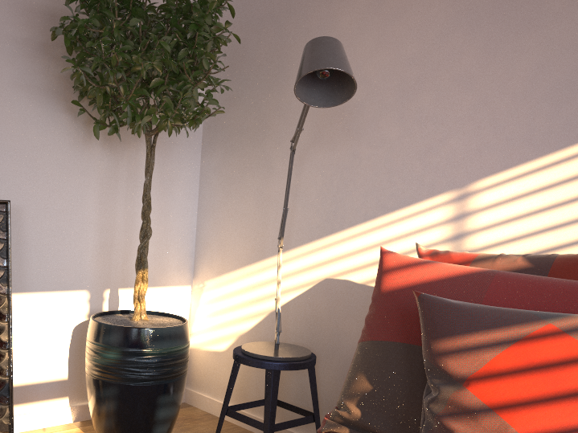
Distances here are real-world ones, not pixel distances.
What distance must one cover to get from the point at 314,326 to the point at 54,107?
1.46 metres

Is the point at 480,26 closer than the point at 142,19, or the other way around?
the point at 480,26

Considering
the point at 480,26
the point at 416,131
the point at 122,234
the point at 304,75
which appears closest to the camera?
the point at 304,75

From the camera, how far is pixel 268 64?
3.29 m

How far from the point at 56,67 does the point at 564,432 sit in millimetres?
2465

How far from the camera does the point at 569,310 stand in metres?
1.82

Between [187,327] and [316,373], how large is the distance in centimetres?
59

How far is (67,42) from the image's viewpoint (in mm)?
2662

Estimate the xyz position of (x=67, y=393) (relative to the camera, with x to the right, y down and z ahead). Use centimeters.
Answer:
(-101, 81, 317)

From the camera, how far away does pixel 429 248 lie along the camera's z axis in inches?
97.8

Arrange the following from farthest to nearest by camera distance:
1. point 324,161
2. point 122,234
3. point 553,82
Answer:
point 122,234
point 324,161
point 553,82

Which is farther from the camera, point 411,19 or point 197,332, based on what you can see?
point 197,332

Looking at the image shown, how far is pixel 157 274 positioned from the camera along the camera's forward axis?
11.4 feet

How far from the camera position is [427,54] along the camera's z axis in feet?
8.87

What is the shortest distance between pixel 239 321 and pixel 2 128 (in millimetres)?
1367

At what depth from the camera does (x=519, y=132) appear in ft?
8.00

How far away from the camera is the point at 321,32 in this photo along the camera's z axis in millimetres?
3077

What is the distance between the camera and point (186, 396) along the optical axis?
11.9ft

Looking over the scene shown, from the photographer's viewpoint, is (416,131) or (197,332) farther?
(197,332)

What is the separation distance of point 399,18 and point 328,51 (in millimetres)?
713

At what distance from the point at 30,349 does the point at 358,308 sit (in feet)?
4.68

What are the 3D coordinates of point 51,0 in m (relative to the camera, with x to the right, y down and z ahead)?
(-1.00, -0.91, 3.00)

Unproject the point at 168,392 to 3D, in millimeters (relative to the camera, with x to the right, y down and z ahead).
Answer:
(-494, 722, 2863)
